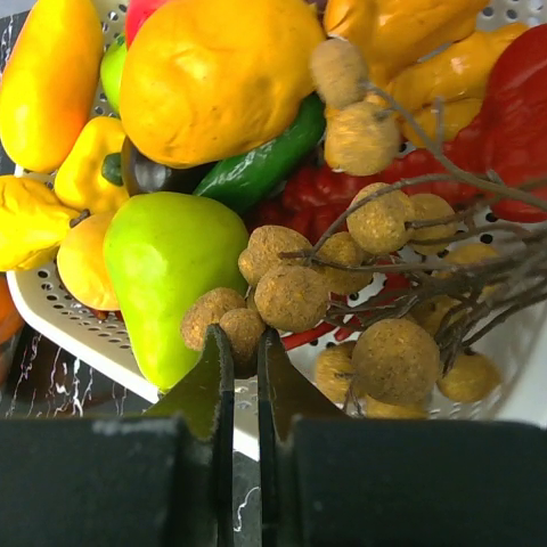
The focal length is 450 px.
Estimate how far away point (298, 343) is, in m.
0.227
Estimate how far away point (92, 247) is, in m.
0.239
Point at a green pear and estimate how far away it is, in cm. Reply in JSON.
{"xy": [173, 245], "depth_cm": 17.8}
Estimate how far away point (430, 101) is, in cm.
19.0
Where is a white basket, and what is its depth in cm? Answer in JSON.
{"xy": [540, 347], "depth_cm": 12.8}
